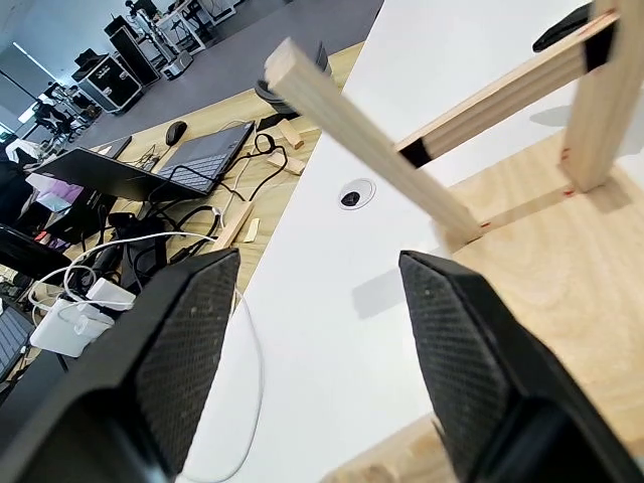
- What depth does the camera see point x=466, y=136 at in cm? Leave out the unit.
= 18.2
- camera to point x=328, y=212 distance pls
Answer in cm. Leave out the unit.
= 40.5
- in the picture how much farther away point x=235, y=173 is than point x=202, y=462
Answer in cm. Leave out the unit.
= 30.0
- Point x=192, y=180 or point x=310, y=452, farther from camera?
= point x=192, y=180
- Point x=256, y=157 is how far from the camera in cm? Leave out the unit.
= 59.3
